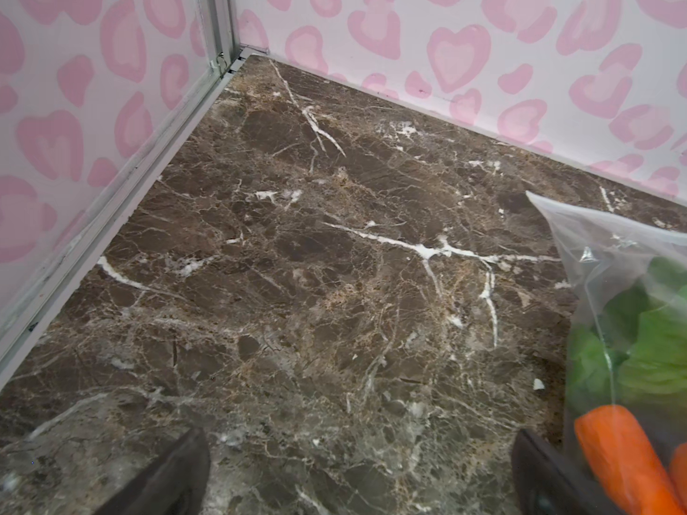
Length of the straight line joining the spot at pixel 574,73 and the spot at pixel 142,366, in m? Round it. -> I get 0.51 meters.
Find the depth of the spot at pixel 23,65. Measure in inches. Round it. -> 9 inches, roughly.
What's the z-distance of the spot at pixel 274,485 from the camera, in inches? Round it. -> About 8 inches.
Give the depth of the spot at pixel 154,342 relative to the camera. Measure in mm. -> The spot at pixel 154,342 sits about 230 millimeters away.
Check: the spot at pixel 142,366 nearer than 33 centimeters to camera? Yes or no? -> Yes.
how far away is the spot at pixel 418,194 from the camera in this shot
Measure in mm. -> Roughly 338 millimeters.
